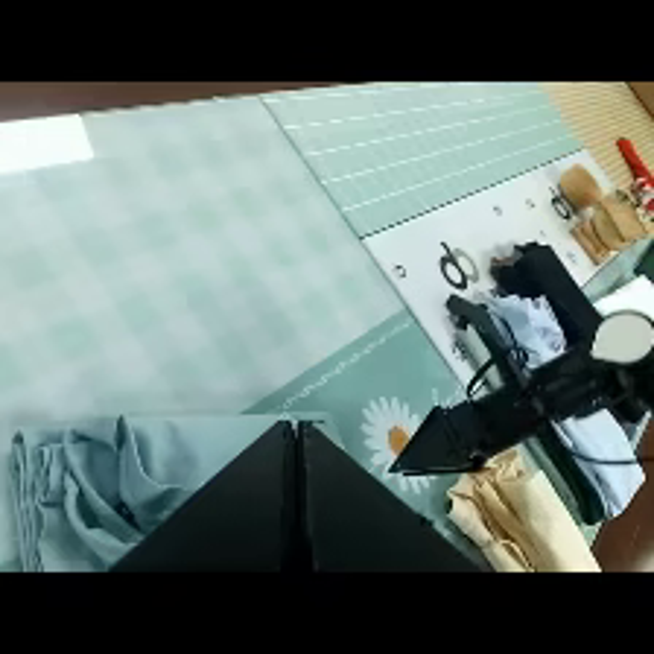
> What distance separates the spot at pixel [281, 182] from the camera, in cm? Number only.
93.6
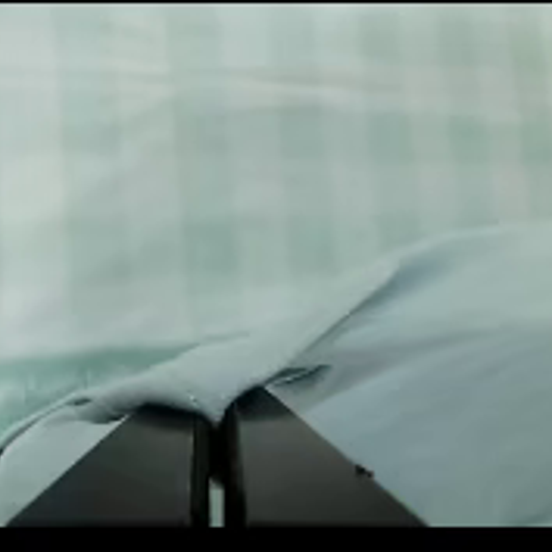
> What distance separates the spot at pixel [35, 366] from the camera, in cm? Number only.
43.5
